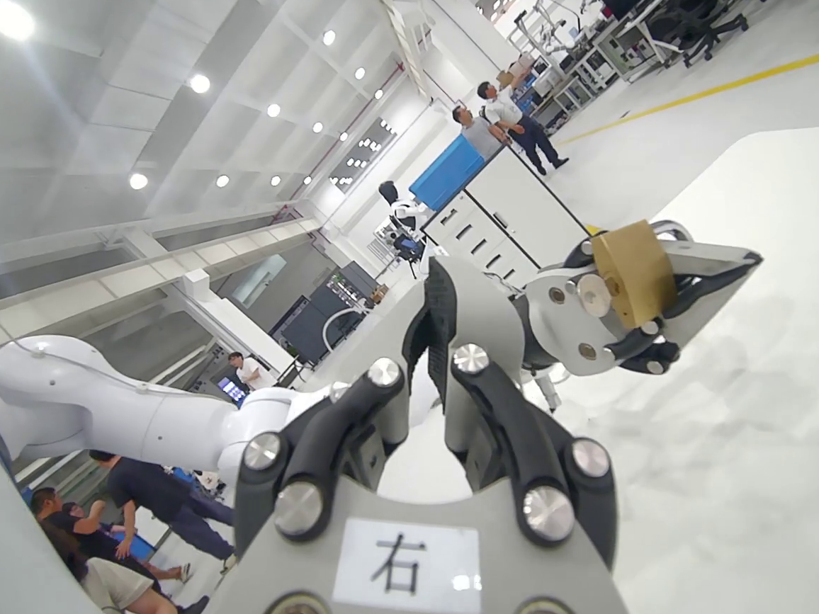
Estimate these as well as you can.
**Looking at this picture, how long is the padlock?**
4.7 cm

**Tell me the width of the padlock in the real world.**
3.1 cm

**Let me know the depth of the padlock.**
16.1 cm

